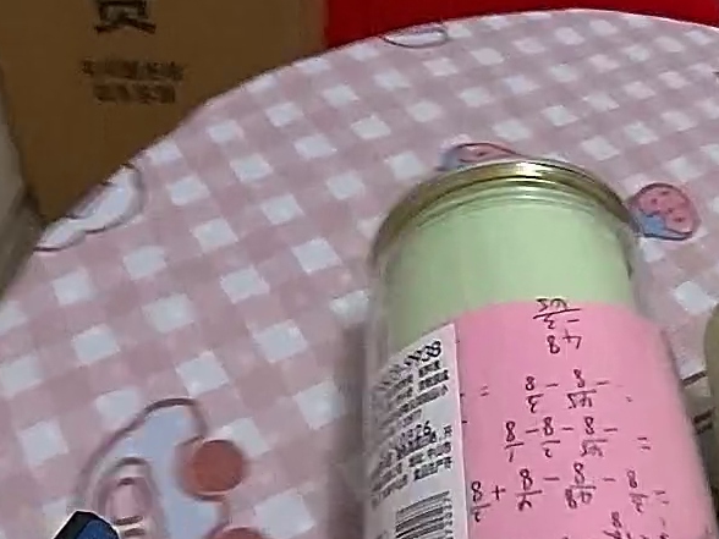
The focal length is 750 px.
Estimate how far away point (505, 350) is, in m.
0.130
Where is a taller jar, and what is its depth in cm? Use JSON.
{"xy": [530, 498], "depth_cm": 11.1}
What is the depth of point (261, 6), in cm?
86.4
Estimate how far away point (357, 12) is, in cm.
120.4
